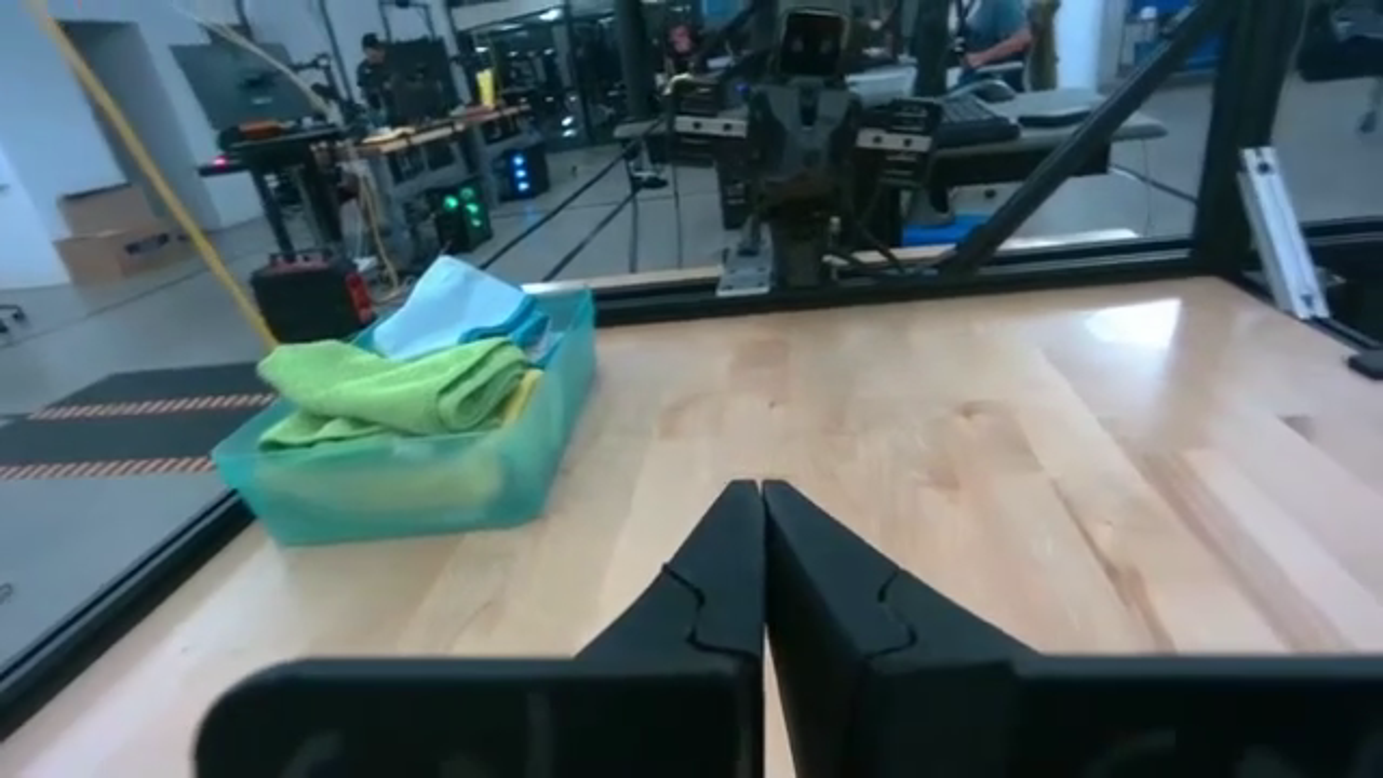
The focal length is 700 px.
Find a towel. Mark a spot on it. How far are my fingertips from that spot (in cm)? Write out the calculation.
Where the fingertips would meet: at (762, 518), depth ≈ 11.0 cm
Towel: at (361, 396), depth ≈ 39.5 cm
Ahead = object depth - fingertip depth = 39.5 - 11.0 = 28.5 cm
Right of the fingertips ≈ -20.0 cm
Down from the fingertips ≈ -1.9 cm
Distance = sqrt(ahead^2 + right^2 + down^2) = sqrt(28.5^2 + (-20.0)^2 + (-1.9)^2) = 34.9 cm
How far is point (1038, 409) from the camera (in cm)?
44.6
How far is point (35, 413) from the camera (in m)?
3.05
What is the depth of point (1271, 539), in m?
0.32
